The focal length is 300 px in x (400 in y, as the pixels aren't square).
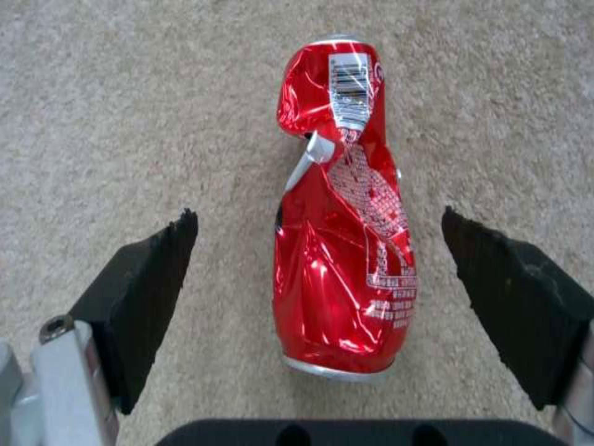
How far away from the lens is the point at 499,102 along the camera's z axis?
0.203 metres

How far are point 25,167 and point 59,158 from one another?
0.020 meters

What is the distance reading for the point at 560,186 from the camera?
0.189 metres

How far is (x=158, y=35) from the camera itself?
214 millimetres

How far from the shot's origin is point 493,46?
21.4 centimetres

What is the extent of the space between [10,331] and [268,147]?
0.538 feet

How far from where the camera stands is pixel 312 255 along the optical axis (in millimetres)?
121

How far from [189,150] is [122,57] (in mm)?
77

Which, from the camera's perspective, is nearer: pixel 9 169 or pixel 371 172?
pixel 371 172

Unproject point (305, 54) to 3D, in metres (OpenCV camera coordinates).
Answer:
(0.004, -0.062, 0.146)

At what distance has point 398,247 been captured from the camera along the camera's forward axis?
12.5cm

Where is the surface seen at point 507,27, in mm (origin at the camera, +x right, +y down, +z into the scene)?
(152, -108, 219)

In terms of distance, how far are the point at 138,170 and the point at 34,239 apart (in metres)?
0.065

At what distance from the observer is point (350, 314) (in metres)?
0.115

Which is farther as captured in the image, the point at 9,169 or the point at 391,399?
the point at 9,169

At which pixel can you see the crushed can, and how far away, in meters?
(340, 217), 0.123 meters

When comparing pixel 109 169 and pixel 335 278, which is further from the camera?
pixel 109 169

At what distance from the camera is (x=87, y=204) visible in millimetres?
183
